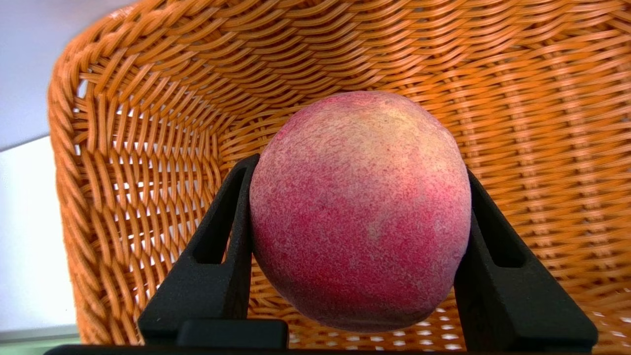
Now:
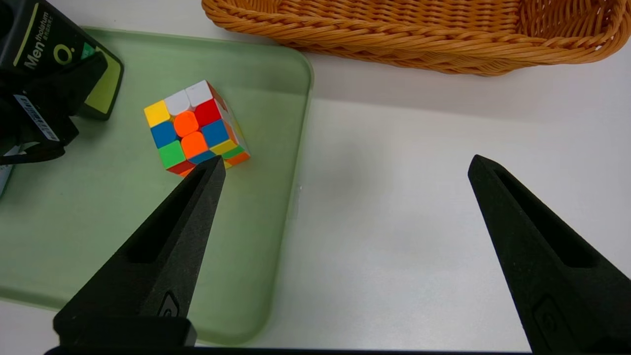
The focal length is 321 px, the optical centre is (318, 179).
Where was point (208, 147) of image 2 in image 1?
out of view
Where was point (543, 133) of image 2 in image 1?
out of view
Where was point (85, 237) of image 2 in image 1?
out of view
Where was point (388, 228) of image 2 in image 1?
out of view
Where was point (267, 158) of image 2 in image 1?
out of view
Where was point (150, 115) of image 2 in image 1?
out of view
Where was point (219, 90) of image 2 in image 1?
out of view
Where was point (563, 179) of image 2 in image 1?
out of view
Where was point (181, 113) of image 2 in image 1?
out of view
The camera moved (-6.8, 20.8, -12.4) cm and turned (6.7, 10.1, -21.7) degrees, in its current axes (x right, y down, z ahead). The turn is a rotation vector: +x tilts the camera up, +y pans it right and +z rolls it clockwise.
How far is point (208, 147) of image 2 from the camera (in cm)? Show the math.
In image 1: out of view, so can't triangulate
Depth by eye ≈ 24.0 cm
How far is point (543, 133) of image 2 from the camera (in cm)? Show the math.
In image 1: out of view, so can't triangulate
Depth by eye ≈ 28.3 cm
